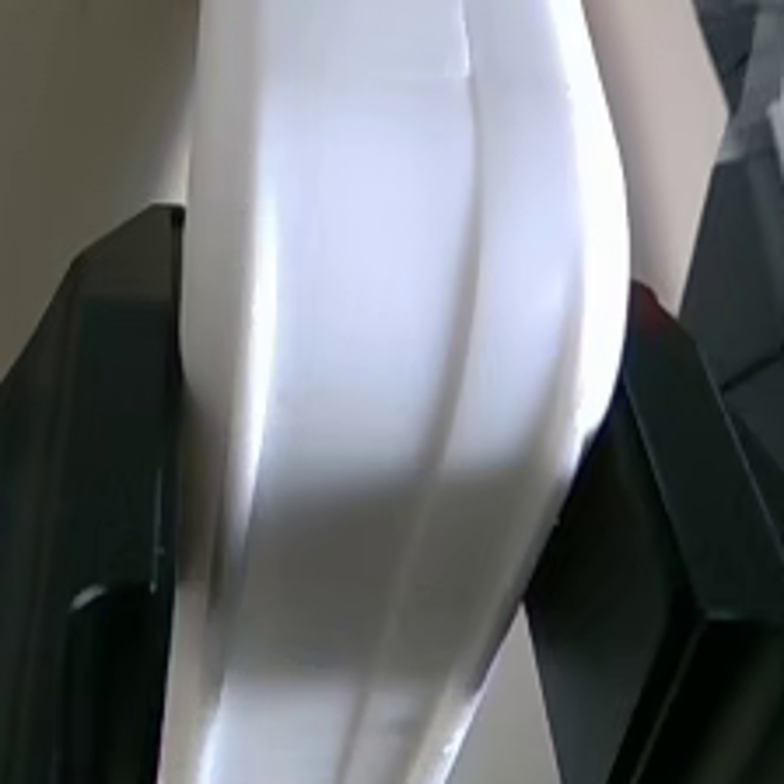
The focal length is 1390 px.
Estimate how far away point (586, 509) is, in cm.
9.9
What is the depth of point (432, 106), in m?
0.094
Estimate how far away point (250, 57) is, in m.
0.096
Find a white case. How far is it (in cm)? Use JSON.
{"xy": [404, 274], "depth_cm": 8.9}
